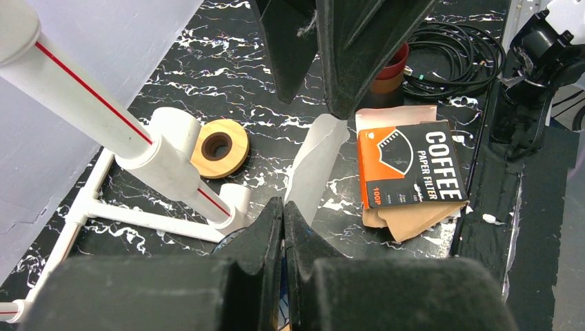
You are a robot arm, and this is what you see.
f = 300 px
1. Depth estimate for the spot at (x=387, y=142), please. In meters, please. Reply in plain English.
The camera is 0.455 meters from the spot at (x=387, y=142).
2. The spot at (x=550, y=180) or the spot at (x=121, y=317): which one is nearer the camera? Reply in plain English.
I'd say the spot at (x=121, y=317).
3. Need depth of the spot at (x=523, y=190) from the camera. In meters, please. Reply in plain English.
Close to 0.436 meters.
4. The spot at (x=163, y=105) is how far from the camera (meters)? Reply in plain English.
Its depth is about 0.664 meters.
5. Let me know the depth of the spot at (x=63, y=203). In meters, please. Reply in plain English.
Its depth is about 0.609 meters.
